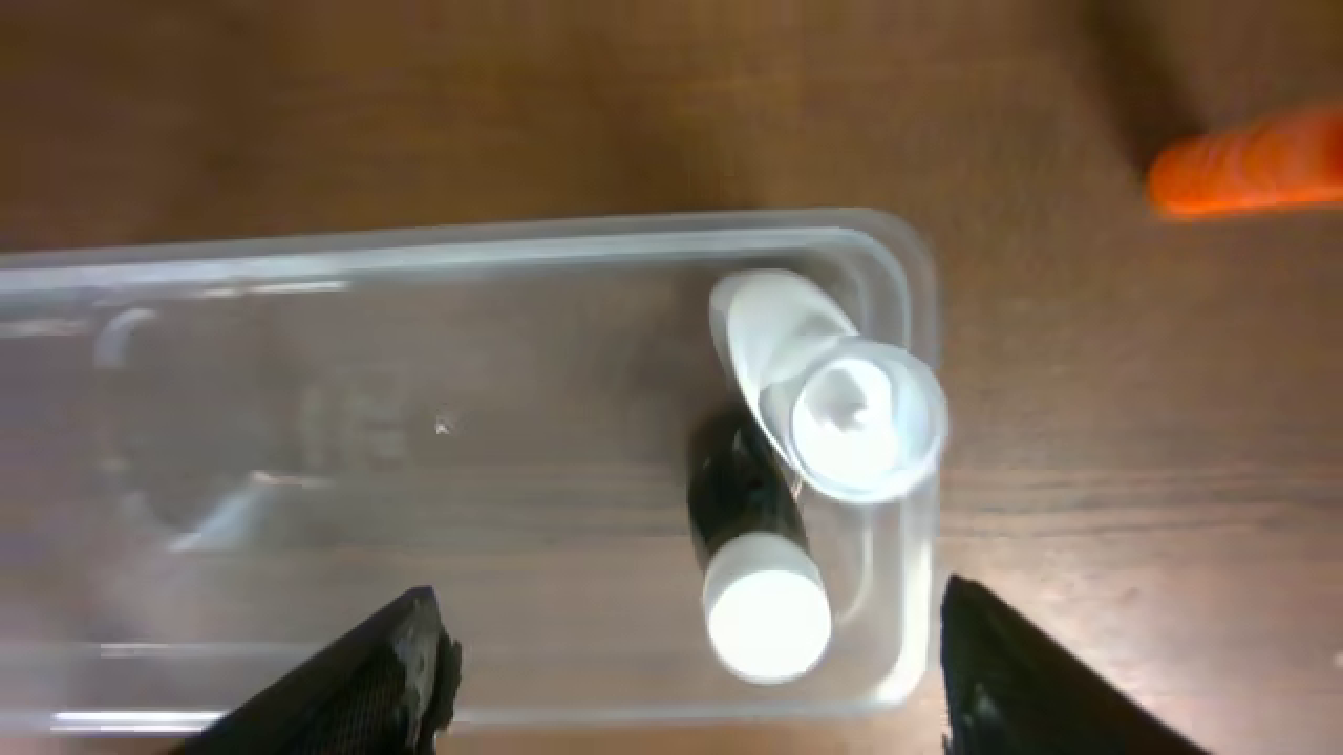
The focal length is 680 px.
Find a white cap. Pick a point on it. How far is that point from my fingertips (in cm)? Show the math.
Where the fingertips would meet: pixel (664, 625), depth ≈ 9.5 cm
White cap: pixel (766, 607), depth ≈ 16.1 cm
Forward = object depth − fingertip depth = 16.1 − 9.5 = 6.6 cm
Right of the fingertips ≈ 2.4 cm
Down from the fingertips ≈ 2.0 cm
Straight-line distance = √(forward² + right² + down²) = √(6.6² + 2.4² + 2.0²) = 7.3 cm
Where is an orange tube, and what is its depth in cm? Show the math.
Pixel: (1266, 166)
Edge pixels: (1243, 131), (1252, 210)
Apparent span = √((1252 − 1243)² + (210 − 131)²) = 80 px
Physical span ≈ 2.5 cm
Distance = focal length × physical span / apparent span = 680 × 2.5 / 80 = 21.2 cm
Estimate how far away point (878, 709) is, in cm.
29.0
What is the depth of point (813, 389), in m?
0.139
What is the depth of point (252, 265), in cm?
26.9
